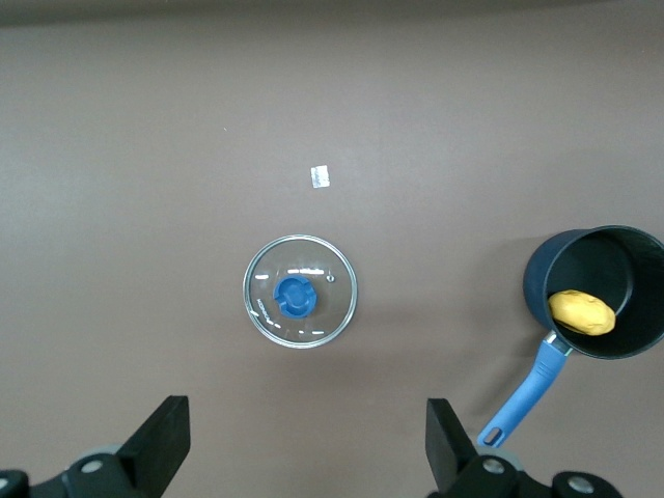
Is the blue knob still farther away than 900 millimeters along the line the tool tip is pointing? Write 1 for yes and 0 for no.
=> 0
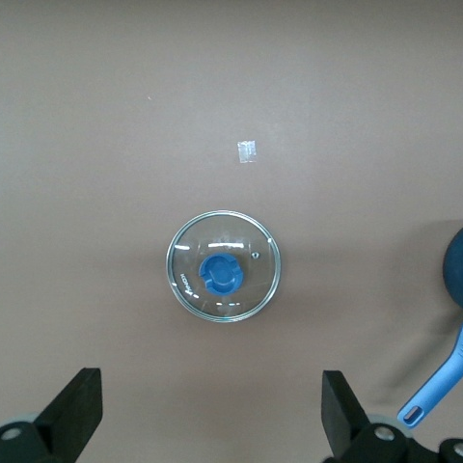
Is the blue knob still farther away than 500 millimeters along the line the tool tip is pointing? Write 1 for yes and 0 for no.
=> 0
